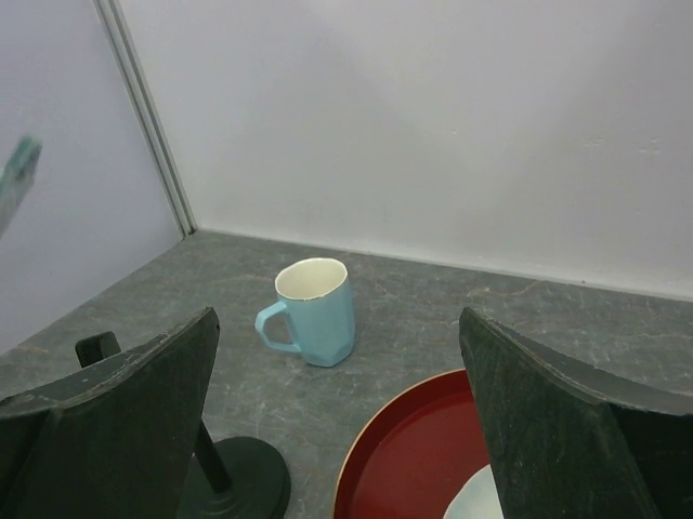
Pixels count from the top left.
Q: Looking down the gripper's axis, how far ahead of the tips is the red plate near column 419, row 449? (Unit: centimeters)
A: approximately 3.8 centimeters
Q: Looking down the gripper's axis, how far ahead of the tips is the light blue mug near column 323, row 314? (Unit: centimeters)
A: approximately 16.7 centimeters
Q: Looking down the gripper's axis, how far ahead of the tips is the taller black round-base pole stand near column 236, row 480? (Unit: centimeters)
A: approximately 1.3 centimeters
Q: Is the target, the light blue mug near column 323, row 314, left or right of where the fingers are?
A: left
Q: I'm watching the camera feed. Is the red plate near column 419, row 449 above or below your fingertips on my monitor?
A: below
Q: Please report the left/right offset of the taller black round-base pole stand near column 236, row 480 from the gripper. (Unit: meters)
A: left by 0.094 meters
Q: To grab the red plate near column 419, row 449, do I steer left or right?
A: right
